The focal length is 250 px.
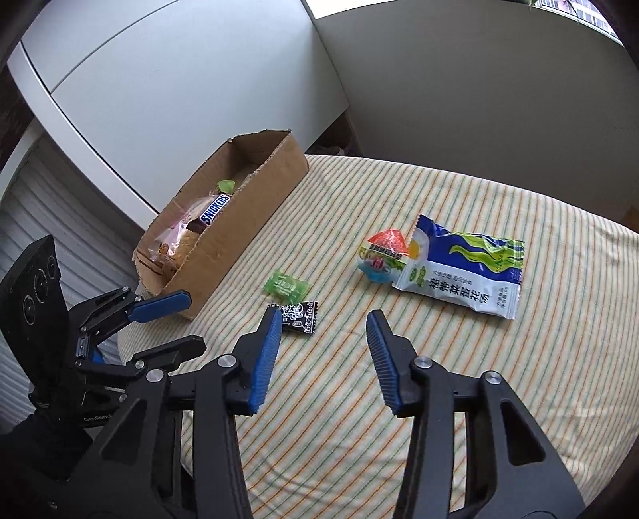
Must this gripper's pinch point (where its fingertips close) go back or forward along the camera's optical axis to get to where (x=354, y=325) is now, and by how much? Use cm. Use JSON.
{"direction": "forward", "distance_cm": 5.7}

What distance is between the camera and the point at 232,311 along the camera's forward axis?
23.9cm

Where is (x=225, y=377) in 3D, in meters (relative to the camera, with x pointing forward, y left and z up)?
(0.067, 0.031, -0.040)

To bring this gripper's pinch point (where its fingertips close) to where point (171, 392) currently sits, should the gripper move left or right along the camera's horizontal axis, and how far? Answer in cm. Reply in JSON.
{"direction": "left", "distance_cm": 5.1}

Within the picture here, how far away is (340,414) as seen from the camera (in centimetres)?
14.8

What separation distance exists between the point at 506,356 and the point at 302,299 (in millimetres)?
175

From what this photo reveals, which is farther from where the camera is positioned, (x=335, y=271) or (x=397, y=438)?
(x=335, y=271)

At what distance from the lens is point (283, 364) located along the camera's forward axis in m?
0.187

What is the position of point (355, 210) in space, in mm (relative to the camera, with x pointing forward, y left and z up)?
(250, -35, 43)

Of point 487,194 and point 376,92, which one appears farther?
point 376,92

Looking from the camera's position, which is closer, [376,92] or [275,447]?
[275,447]

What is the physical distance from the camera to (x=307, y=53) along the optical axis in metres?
0.493

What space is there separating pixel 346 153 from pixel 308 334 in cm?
73.2

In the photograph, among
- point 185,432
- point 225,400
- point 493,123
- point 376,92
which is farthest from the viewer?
point 376,92

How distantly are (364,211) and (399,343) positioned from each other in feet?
0.579

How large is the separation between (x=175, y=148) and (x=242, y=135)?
0.142m

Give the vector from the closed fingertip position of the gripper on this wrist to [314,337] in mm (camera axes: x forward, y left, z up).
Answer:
(64, 7, -33)

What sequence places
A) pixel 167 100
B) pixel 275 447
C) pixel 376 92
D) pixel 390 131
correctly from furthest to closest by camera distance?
pixel 390 131
pixel 376 92
pixel 167 100
pixel 275 447

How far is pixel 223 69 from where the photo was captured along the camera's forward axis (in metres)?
0.366

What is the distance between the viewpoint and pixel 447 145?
1.970 ft

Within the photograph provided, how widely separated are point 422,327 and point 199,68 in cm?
53.6

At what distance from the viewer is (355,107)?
67.8cm

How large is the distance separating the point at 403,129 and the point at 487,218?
58.4cm

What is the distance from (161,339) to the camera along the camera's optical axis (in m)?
0.259

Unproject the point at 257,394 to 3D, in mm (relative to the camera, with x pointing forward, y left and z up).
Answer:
(69, 21, -46)

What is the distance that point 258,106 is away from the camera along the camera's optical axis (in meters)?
0.465

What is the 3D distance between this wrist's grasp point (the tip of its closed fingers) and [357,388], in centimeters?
7.2
